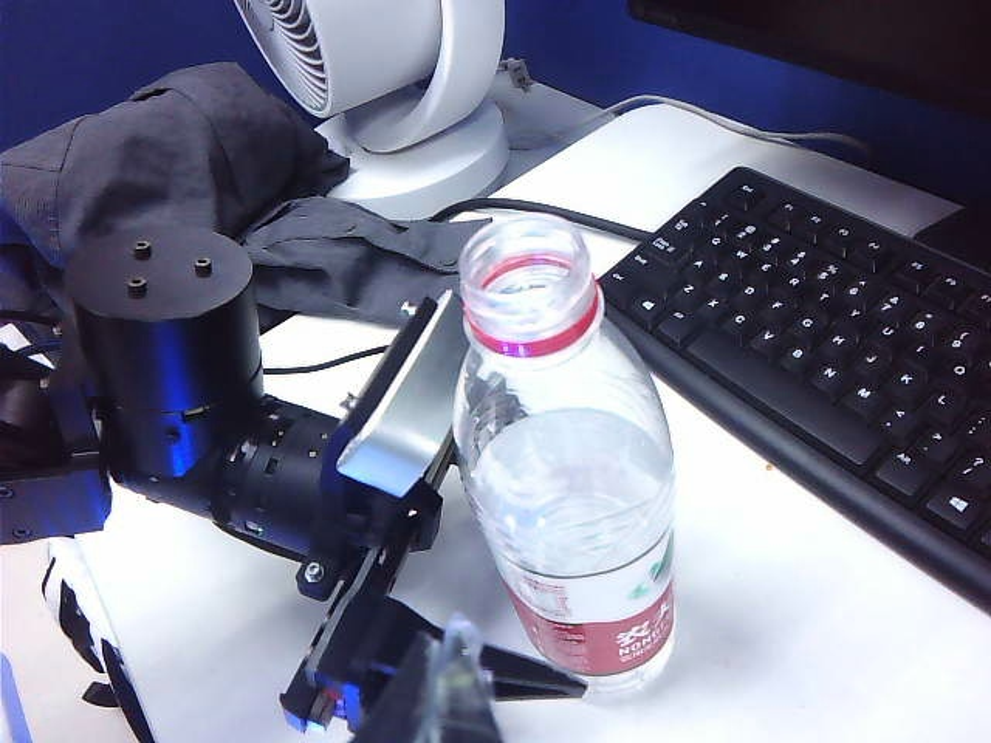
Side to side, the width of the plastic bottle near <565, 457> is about 6 cm.
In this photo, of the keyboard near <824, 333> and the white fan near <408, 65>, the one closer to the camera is the keyboard.
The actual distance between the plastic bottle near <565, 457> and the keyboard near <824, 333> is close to 25 cm.
